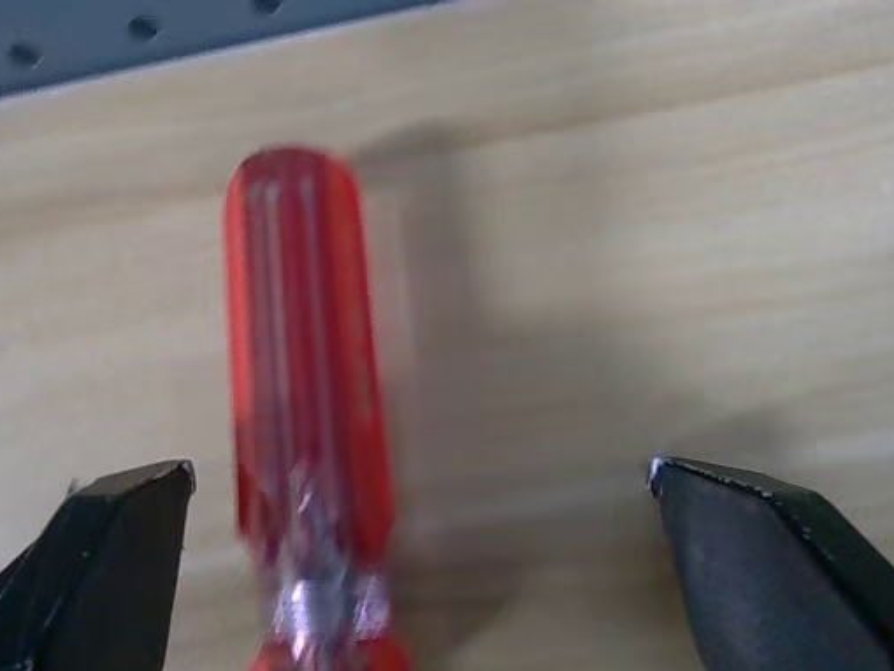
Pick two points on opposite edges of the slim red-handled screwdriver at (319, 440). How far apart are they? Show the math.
Actual span: about 2.3 cm
Edge pixels: (234, 447), (388, 435)
Apparent span = sqrt((388 - 234)^2 + (447 - 435)^2) = 154 px
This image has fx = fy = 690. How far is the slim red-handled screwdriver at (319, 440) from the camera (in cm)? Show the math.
Distance = focal length * actual span / apparent span = 690 * 2.3 / 154 = 10.3 cm
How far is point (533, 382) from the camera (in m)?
0.115
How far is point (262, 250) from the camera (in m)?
0.107
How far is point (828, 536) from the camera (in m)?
0.071
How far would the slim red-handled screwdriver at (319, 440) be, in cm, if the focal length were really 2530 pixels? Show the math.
Distance = focal length * actual span / apparent span = 2530 * 2.3 / 154 = 37.8 cm
